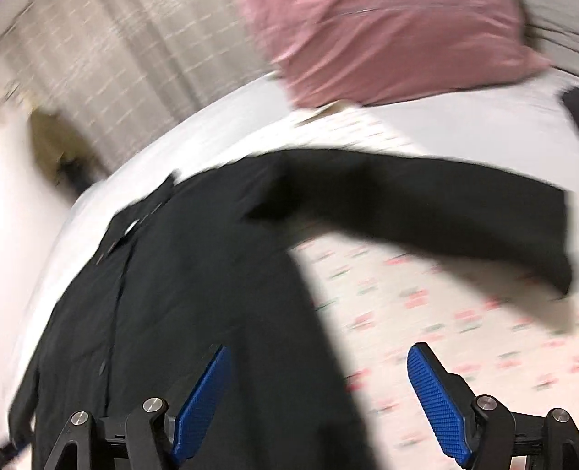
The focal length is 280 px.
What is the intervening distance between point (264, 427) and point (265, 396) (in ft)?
0.079

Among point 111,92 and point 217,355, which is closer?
point 217,355

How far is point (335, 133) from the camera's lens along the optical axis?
471 millimetres

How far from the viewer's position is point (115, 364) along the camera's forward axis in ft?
0.923

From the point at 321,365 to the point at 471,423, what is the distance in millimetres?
146

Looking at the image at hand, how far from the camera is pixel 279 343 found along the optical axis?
210 mm

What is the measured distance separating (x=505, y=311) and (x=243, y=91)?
1.305 m

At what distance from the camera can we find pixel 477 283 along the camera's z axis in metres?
0.187

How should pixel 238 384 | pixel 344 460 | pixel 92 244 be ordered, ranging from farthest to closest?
1. pixel 92 244
2. pixel 238 384
3. pixel 344 460

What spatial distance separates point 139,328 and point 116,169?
2.713 metres

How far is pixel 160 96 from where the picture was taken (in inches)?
83.75

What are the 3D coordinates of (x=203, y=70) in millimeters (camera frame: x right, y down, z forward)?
(-807, -1492, 2116)

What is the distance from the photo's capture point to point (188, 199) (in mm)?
444

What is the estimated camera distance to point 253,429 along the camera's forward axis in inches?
6.47

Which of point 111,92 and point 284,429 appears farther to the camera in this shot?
point 111,92

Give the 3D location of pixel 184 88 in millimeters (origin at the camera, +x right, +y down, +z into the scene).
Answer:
(-974, -1345, 2163)

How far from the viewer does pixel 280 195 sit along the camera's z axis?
0.321 m

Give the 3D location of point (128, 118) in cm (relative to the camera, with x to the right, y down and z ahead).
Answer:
(-151.7, -111.8, 213.5)

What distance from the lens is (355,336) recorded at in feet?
0.696

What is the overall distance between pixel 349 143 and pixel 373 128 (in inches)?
2.13

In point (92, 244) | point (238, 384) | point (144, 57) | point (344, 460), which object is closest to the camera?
point (344, 460)

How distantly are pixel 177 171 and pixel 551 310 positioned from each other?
82.0 cm
